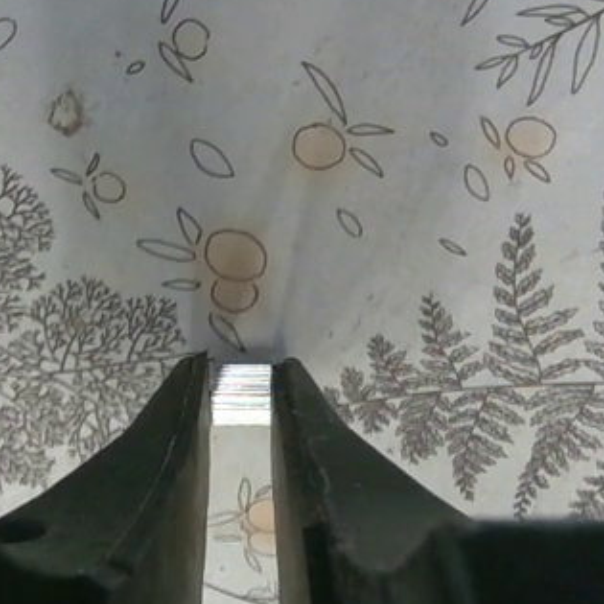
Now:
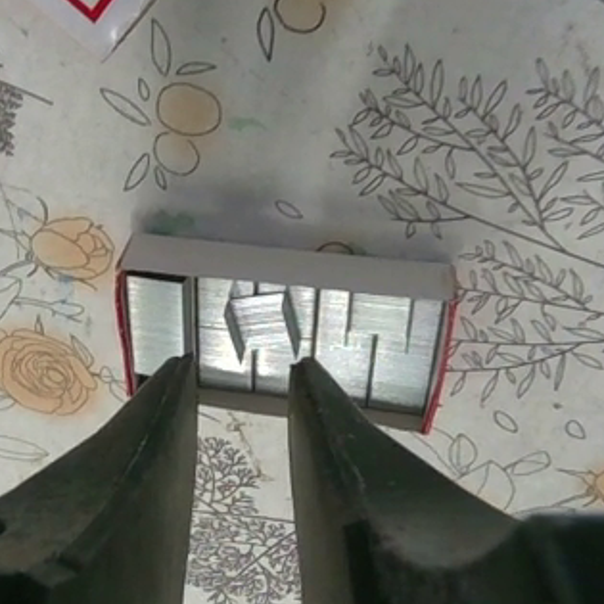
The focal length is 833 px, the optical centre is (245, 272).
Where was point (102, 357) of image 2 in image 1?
out of view
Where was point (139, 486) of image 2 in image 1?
on the gripper
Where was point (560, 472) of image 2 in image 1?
out of view
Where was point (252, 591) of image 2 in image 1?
out of view
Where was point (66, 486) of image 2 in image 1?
on the gripper
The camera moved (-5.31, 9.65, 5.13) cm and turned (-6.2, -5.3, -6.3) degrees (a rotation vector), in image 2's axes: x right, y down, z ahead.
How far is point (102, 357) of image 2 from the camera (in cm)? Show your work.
In image 1: out of view, so can't triangulate
Estimated depth ≈ 20.0 cm
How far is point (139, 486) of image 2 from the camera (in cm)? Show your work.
In image 1: it moves with the camera, so can't triangulate
Estimated depth ≈ 8.7 cm
